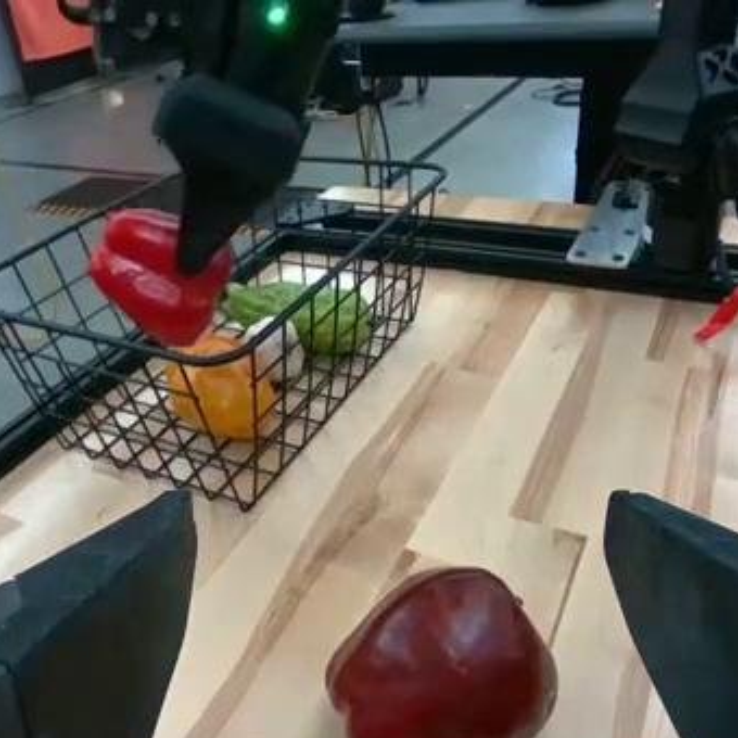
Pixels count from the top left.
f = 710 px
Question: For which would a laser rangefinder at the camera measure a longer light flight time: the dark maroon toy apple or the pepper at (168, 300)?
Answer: The pepper

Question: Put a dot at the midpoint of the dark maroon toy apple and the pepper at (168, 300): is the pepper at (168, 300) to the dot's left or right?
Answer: Left

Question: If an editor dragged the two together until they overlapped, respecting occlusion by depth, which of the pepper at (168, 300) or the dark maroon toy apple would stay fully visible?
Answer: The dark maroon toy apple

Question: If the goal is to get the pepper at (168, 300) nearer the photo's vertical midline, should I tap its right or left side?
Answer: Left

